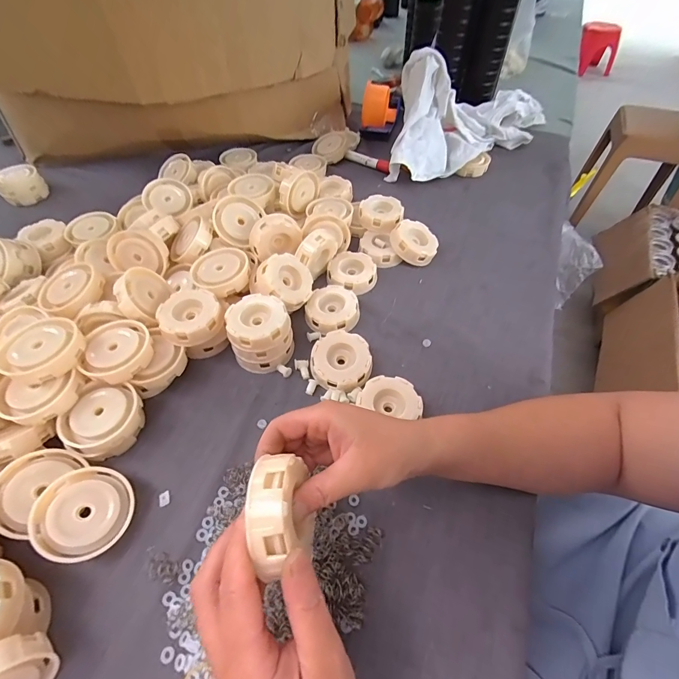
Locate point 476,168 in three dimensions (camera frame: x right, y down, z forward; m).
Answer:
(0.238, -0.297, 0.613)

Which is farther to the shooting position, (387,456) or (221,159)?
(221,159)

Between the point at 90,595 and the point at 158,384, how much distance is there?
176 millimetres

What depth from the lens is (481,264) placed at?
0.49 metres

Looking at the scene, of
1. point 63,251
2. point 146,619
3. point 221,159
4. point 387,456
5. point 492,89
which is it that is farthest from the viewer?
point 492,89

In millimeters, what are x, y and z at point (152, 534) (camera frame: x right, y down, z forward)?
(-159, 165, 299)

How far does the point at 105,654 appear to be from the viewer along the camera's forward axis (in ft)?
0.83

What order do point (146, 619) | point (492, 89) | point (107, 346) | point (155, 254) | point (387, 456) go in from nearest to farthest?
point (387, 456) < point (146, 619) < point (107, 346) < point (155, 254) < point (492, 89)

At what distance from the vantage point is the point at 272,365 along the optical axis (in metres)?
0.39

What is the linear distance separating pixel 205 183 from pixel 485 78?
2.081 ft

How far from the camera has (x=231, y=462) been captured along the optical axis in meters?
0.33

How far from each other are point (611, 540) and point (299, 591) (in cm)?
38.1

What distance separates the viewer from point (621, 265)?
103.9cm

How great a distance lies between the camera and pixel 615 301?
102.6cm

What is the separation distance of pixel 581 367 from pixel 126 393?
4.207ft

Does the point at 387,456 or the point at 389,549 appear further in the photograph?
the point at 389,549

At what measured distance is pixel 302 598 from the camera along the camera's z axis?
6.85 inches

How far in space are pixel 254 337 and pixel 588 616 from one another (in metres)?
0.43

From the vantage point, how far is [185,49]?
0.50m

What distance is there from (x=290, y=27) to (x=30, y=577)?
2.367 ft

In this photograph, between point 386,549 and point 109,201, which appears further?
point 109,201

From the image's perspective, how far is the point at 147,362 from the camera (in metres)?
0.35

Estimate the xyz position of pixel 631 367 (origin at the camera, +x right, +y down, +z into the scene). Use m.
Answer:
(0.785, 0.075, 0.947)
